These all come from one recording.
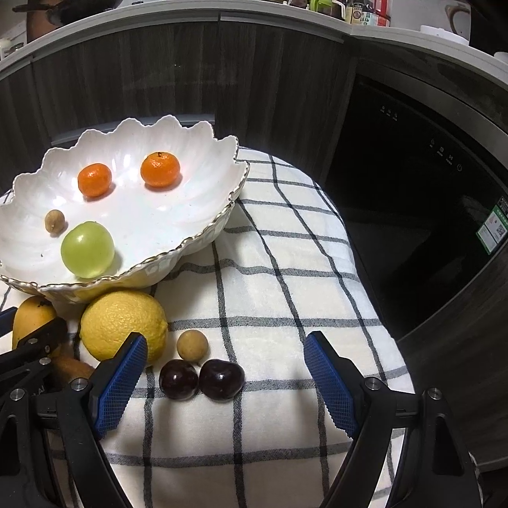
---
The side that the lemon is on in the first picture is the left.
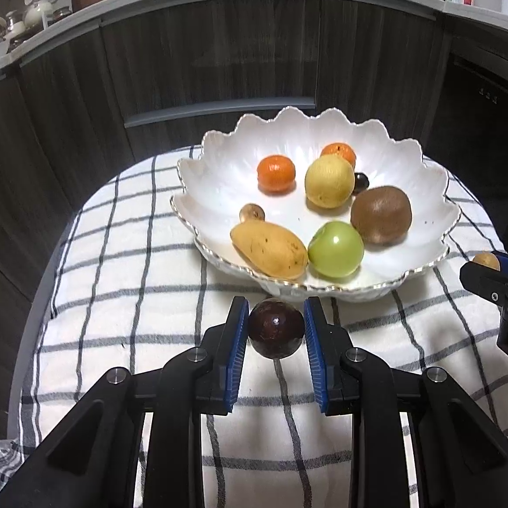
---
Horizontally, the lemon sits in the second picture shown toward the right.
